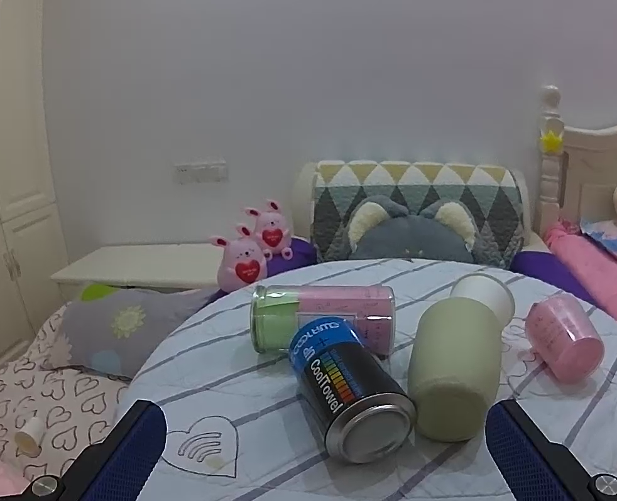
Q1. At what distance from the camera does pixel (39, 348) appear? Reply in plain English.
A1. That's 45 inches.

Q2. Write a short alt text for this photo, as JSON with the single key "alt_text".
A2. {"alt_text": "Assorted containers lying on a striped, quilted surface in a bedroom"}

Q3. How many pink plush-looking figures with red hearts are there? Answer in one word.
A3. Two

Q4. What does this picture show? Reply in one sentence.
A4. A gripper's view of a bedroom, with several cylindrical containers lying on a pale striped cover and pillows and soft toys behind them.

